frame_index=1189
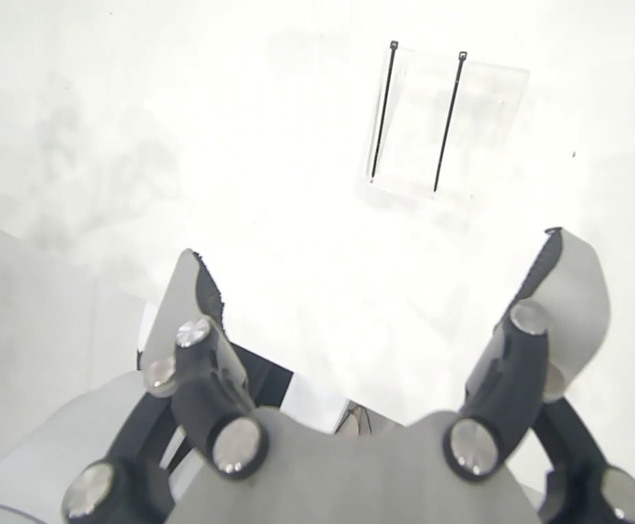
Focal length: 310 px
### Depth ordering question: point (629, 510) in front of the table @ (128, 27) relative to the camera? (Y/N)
Y

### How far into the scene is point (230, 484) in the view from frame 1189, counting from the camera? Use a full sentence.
Point (230, 484) in the view from frame 1189 lies at roughly 6.9 centimetres from the camera.

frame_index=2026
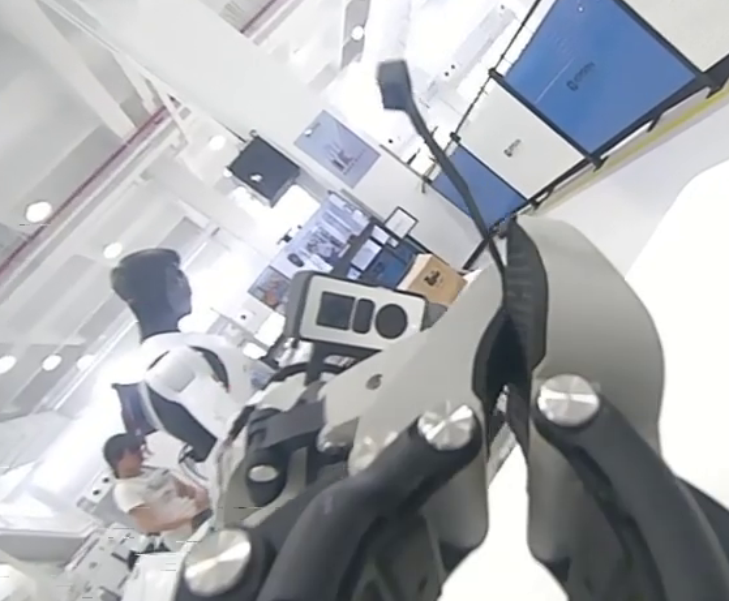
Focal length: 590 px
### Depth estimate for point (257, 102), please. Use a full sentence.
In camera coordinates, point (257, 102) has a depth of 446.1 centimetres.

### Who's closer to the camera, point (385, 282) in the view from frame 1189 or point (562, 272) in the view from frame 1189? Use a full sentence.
Looking at point (385, 282) in the view from frame 1189 and point (562, 272) in the view from frame 1189, the camera sits closer to point (562, 272) in the view from frame 1189.

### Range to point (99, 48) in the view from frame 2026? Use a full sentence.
Measured from the camera, point (99, 48) in the view from frame 2026 is 508.0 centimetres away.

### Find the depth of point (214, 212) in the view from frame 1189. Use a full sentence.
The distance between the lens and point (214, 212) in the view from frame 1189 is 33.2 centimetres.

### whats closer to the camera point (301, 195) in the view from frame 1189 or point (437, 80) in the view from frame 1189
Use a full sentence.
The nearer to the camera, of point (301, 195) in the view from frame 1189 and point (437, 80) in the view from frame 1189, is point (437, 80) in the view from frame 1189.

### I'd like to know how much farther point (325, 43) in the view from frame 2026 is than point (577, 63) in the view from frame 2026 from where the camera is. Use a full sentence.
Point (325, 43) in the view from frame 2026 is more remote from the camera than point (577, 63) in the view from frame 2026 by 282.7 centimetres.

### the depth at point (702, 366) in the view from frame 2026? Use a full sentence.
Measured from the camera, point (702, 366) in the view from frame 2026 is 39.9 centimetres away.

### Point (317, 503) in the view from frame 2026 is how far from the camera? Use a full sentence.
The distance between the camera and point (317, 503) in the view from frame 2026 comes out to 8.6 centimetres.

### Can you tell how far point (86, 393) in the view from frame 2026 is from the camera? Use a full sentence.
The z-distance from the camera to point (86, 393) in the view from frame 2026 is 694.6 centimetres.

